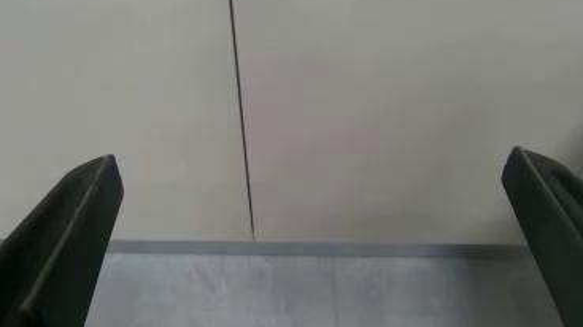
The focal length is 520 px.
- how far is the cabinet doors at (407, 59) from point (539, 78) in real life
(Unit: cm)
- roughly 14.6 cm
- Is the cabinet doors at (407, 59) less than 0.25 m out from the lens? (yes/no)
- no
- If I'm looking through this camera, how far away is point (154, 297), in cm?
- Approximately 84.2 cm.
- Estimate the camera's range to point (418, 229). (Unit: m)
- Around 0.756 m.
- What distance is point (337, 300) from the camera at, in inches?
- Around 33.0 in.
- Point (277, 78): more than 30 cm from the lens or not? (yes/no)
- yes
